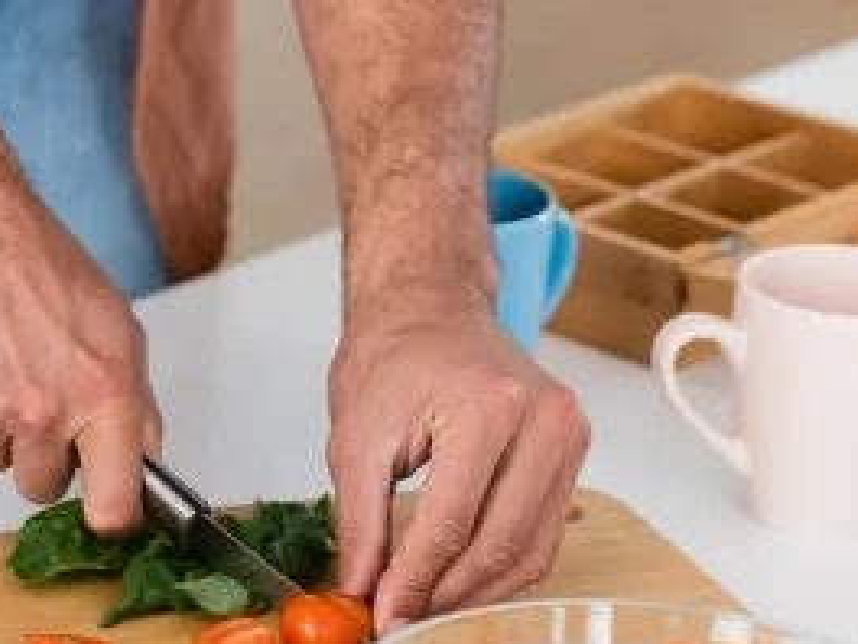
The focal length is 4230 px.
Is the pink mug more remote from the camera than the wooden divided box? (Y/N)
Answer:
N
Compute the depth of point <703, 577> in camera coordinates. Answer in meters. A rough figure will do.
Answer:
1.7 m
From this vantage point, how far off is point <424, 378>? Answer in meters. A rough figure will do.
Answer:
1.7 m
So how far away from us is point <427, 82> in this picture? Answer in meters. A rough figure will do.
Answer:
1.9 m
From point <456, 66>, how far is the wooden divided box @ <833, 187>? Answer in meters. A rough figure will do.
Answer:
0.3 m
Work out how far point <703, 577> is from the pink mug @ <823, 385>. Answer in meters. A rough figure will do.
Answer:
0.1 m
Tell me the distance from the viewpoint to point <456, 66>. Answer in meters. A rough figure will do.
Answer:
1.9 m
